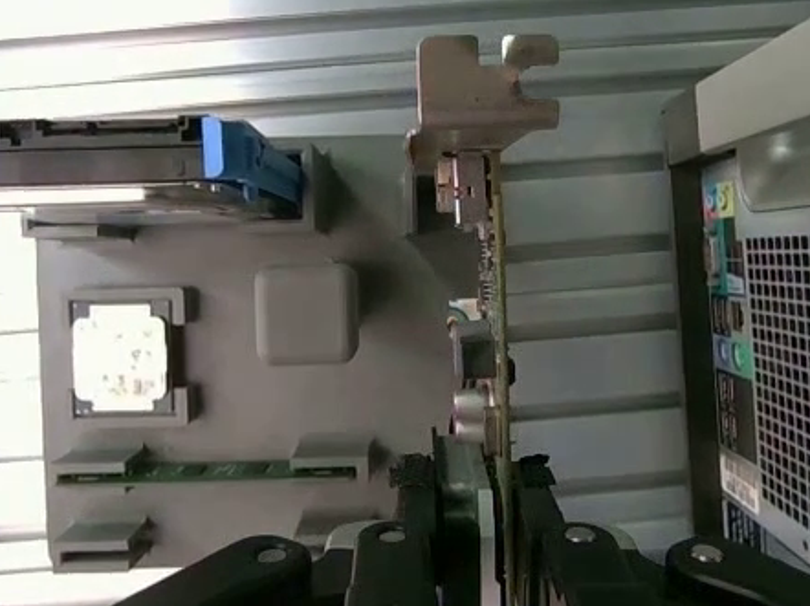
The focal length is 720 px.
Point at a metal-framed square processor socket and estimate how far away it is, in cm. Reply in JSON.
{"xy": [123, 328], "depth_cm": 33.3}
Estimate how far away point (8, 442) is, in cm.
35.6
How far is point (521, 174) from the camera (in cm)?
35.6
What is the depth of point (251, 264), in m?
0.350
